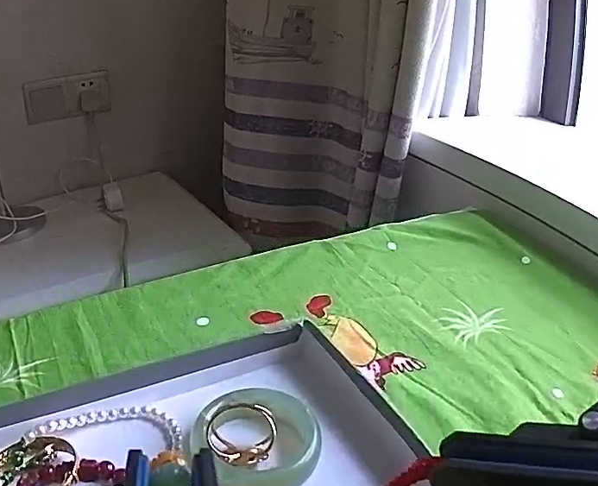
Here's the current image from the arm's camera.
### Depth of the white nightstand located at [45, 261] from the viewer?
Around 77.8 centimeters

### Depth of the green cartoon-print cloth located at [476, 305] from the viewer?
Around 46.4 centimeters

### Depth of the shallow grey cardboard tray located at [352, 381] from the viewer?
Around 33.2 centimeters

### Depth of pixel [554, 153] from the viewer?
Around 73.3 centimeters

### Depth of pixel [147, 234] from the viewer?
Around 85.9 centimeters

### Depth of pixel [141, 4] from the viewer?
Around 97.8 centimeters

